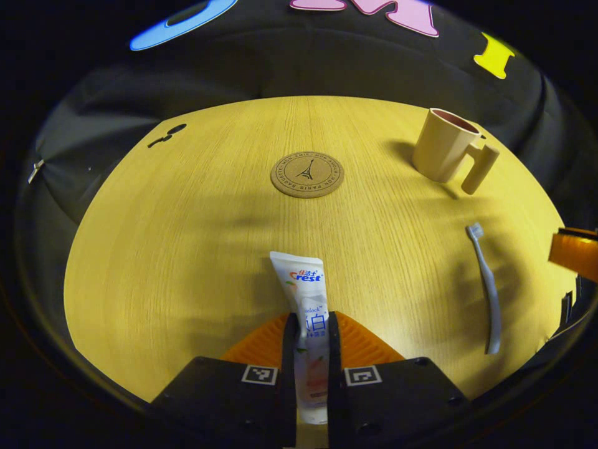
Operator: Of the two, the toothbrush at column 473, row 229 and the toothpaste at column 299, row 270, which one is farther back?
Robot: The more distant is the toothbrush.
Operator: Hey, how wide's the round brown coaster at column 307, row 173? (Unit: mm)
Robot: 91mm wide.
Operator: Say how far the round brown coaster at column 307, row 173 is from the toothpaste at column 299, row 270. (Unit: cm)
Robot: 16cm
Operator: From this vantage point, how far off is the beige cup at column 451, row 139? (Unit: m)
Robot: Depth: 0.18m.
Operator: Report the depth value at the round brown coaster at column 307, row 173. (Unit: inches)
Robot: I'd estimate 10in.
